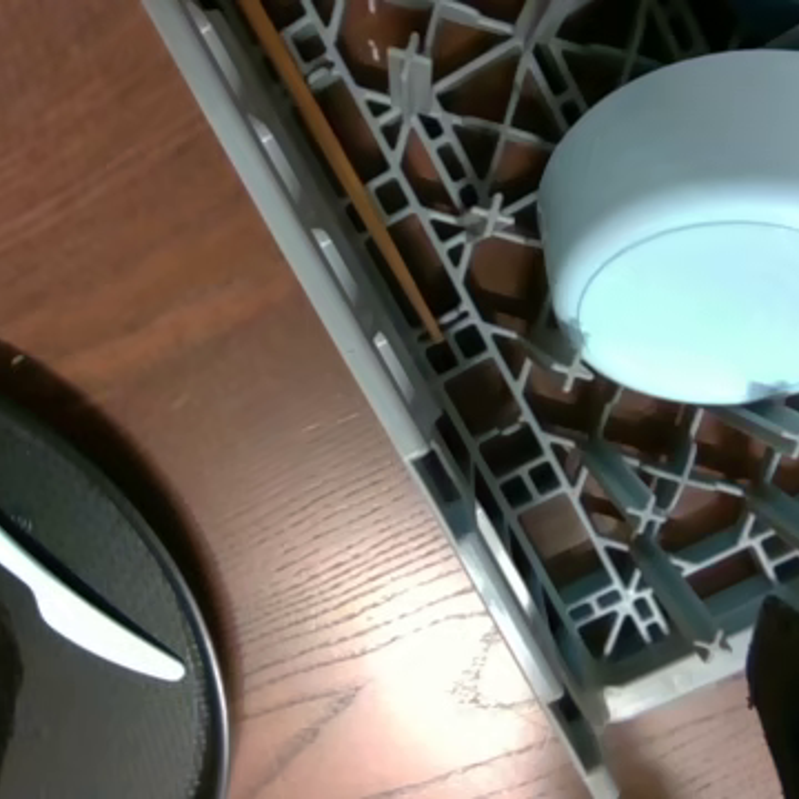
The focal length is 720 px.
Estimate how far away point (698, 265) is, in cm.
20.1
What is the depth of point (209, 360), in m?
0.325
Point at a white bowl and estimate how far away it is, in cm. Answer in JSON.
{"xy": [737, 185], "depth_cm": 18.3}
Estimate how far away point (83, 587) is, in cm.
34.4
